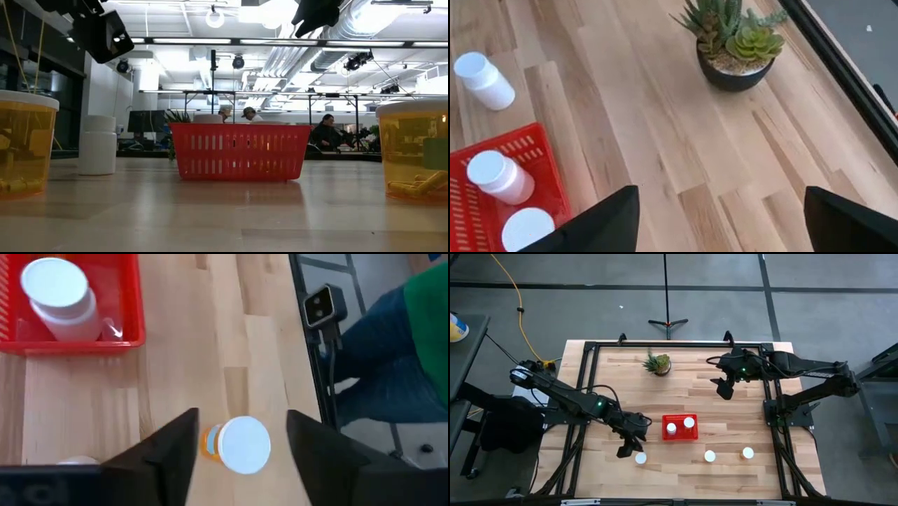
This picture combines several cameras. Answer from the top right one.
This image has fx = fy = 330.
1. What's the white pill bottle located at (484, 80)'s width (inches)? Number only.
1.6
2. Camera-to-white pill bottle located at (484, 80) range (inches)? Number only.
14.8
